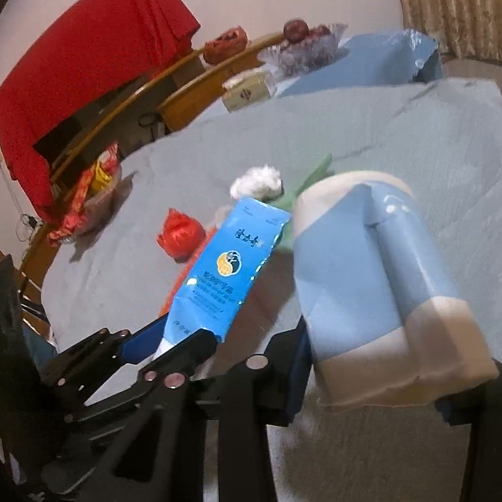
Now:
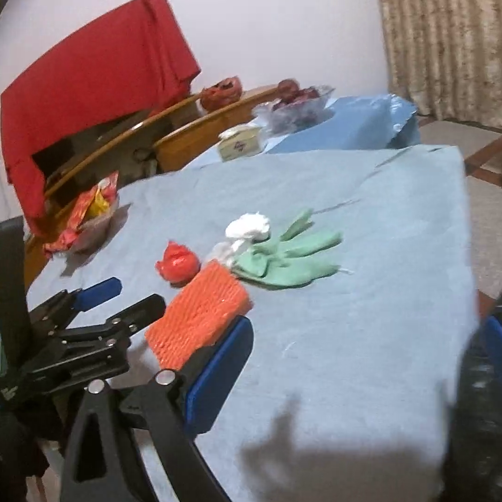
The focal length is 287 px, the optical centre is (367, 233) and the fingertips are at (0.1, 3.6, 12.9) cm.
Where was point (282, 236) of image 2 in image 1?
[298, 191]
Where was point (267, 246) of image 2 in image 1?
[280, 204]
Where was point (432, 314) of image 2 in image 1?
[494, 286]
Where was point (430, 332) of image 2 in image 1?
[495, 311]
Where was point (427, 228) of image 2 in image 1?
[476, 175]
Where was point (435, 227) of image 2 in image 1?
[485, 175]
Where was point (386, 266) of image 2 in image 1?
[430, 221]
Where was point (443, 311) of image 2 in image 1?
out of view
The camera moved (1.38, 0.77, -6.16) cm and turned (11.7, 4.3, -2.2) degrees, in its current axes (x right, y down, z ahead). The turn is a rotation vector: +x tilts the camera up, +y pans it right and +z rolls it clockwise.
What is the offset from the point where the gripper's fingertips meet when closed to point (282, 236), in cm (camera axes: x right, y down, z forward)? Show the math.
In image 1: (298, 191)
Lens distortion: too large to triangulate
Depth ≈ 33.6 cm
Right of the camera ≈ -10.3 cm
Down from the camera ≈ 0.3 cm
Offset = (right, down, depth) − fingertips = (-10.3, 0.3, 33.6) − (0.1, 3.6, 12.9) = (-10.4, -3.3, 20.7) cm
Between the fingers? no
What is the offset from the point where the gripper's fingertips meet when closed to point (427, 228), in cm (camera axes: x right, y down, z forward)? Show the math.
In image 1: (476, 175)
Lens distortion: too large to triangulate
Depth ≈ 31.8 cm
Right of the camera = (x − centre x) × depth / focal length = (427 − 367) × 31.8 / 287 = 6.6 cm
Down from the camera = (y − centre y) × depth / focal length = (228 − 233) × 31.8 / 287 = -0.6 cm
Offset = (right, down, depth) − fingertips = (6.6, -0.6, 31.8) − (0.1, 3.6, 12.9) = (6.5, -4.2, 18.9) cm
Between the fingers? no
